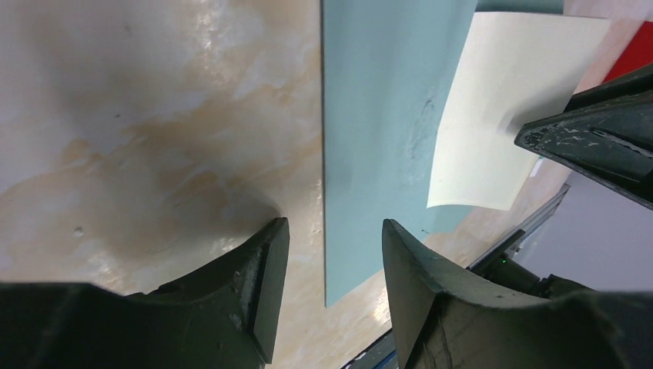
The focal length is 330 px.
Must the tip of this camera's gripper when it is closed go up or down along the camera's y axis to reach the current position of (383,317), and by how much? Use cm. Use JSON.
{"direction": "down", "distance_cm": 10.9}

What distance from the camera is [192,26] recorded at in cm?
8.8

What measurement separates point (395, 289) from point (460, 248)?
0.970 ft

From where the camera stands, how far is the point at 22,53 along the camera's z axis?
0.070 meters

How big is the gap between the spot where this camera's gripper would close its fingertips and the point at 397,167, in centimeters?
6.6

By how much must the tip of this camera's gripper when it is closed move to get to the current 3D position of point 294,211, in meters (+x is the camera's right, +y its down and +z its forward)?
(-0.017, -0.007, 0.005)

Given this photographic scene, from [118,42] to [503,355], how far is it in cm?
10.1

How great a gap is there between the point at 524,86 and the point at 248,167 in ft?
0.541

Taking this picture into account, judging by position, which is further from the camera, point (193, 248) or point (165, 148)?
point (193, 248)

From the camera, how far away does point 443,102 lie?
0.192 m

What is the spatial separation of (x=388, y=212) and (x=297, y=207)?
0.082 meters

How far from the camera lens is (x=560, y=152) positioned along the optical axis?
0.614 feet

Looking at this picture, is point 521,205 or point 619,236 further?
point 619,236

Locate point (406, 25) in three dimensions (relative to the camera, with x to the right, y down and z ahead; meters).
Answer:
(0.032, -0.068, 0.141)

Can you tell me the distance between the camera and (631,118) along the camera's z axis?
16.2 cm

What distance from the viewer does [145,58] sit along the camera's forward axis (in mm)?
85

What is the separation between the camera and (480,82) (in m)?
0.191

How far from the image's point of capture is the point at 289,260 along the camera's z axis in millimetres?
172

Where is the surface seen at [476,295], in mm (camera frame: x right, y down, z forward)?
(31, 24, 70)

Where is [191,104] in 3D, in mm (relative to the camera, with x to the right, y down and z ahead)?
(-42, -24, 99)

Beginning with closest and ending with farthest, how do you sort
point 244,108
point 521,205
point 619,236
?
point 244,108
point 521,205
point 619,236

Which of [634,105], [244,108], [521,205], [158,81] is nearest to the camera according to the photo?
[158,81]

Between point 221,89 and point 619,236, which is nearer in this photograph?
point 221,89

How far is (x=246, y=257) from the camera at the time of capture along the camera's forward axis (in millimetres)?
96

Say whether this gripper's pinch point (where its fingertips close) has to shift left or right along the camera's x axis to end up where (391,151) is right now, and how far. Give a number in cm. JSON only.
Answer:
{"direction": "right", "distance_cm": 3.3}

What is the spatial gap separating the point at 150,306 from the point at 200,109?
0.233 ft

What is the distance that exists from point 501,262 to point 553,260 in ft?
1.171
